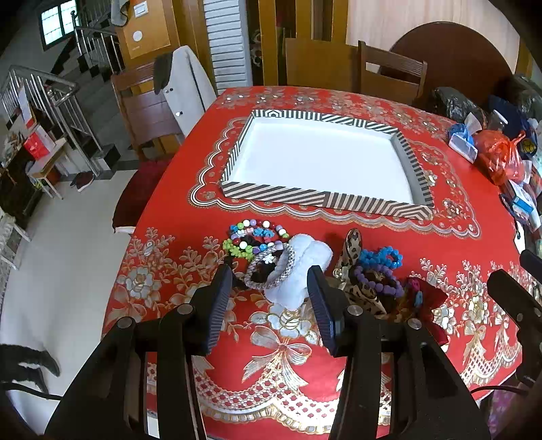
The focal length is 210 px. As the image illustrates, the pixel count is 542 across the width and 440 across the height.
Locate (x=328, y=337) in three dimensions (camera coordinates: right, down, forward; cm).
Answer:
(2.4, 4.7, 7.2)

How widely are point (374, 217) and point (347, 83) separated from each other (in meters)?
0.90

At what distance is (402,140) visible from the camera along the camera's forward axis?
1.146ft

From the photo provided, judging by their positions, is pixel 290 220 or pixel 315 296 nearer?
pixel 315 296

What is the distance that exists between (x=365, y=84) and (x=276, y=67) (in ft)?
1.52

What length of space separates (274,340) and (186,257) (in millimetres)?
154

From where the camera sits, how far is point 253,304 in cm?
22.6

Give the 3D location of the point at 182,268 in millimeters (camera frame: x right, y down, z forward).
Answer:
(-113, 61, 253)

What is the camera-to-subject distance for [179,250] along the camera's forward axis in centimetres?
26.8

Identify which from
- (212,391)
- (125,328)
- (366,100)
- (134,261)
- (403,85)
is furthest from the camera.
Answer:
(403,85)

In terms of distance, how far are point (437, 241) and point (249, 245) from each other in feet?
0.97

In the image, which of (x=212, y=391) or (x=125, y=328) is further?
(x=212, y=391)

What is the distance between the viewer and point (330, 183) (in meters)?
0.32

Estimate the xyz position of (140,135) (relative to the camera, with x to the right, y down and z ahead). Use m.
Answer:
(-0.624, -0.422, 0.820)

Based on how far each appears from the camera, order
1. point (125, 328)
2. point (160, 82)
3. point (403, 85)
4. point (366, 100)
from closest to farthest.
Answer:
point (125, 328)
point (366, 100)
point (160, 82)
point (403, 85)

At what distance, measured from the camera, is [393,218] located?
283 millimetres

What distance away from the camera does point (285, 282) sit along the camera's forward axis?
202 mm

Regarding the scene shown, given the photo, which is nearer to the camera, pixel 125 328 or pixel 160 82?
pixel 125 328

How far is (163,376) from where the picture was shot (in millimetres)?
44

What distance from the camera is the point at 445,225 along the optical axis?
0.883 ft

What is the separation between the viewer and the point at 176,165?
37.0 centimetres

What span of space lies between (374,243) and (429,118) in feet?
2.04

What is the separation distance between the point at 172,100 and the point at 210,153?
2.001ft
